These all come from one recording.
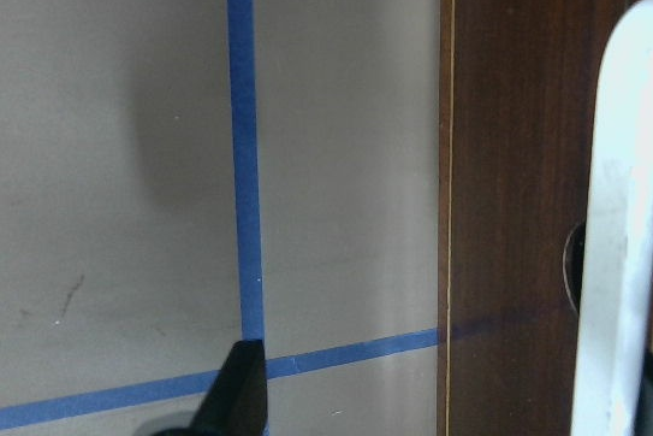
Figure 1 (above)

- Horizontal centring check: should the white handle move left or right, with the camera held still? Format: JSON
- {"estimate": "left"}
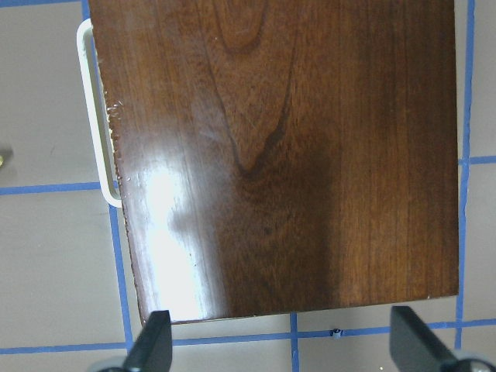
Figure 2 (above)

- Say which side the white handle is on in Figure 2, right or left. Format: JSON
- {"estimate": "left"}
